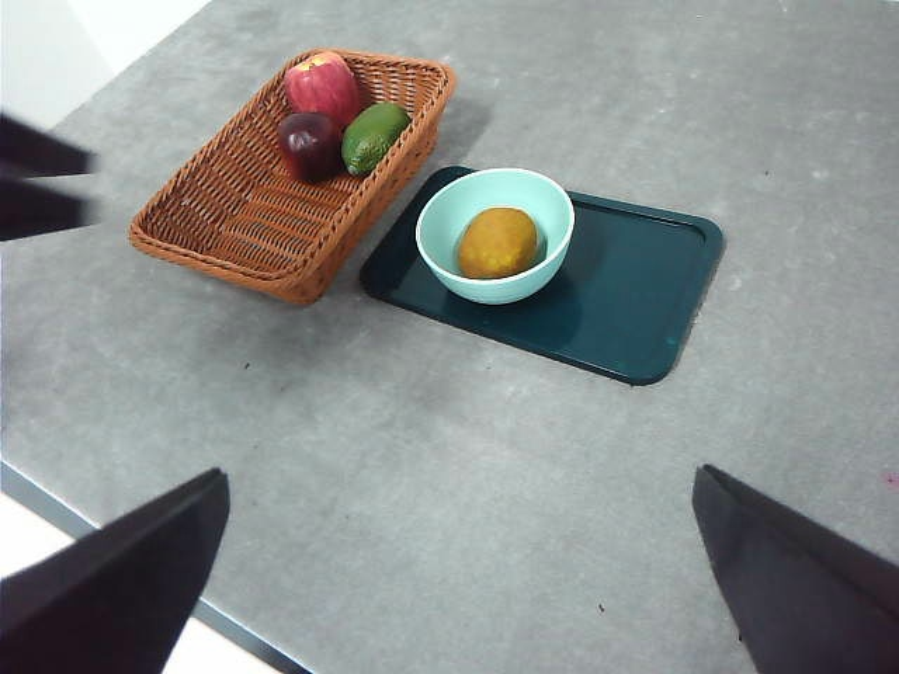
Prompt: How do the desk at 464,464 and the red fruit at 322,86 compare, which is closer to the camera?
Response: The desk.

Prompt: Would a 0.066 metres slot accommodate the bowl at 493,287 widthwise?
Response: No.

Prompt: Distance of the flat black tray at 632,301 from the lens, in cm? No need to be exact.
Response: About 48 centimetres.

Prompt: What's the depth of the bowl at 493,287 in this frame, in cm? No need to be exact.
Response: About 44 centimetres.

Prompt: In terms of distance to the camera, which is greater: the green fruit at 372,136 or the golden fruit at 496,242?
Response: The green fruit.

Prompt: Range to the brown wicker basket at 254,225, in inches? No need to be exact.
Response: About 23 inches.

